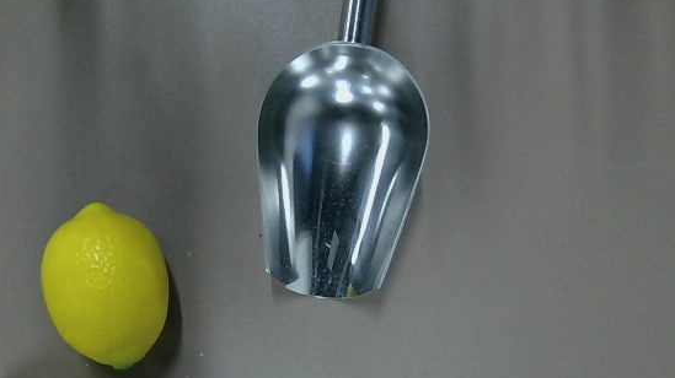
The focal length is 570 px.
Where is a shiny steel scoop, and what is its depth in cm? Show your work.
Position in the image: (346, 171)
Opposite edges: (343, 7), (343, 298)
Apparent size = 298 - 7 = 291 px
Actual size ≈ 17.0 cm
Depth = focal length * actual size / apparent size = 570 * 17.0 / 291 = 33.3 cm
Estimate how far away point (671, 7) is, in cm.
36.8
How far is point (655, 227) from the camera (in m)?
0.37
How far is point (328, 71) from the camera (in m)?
0.32
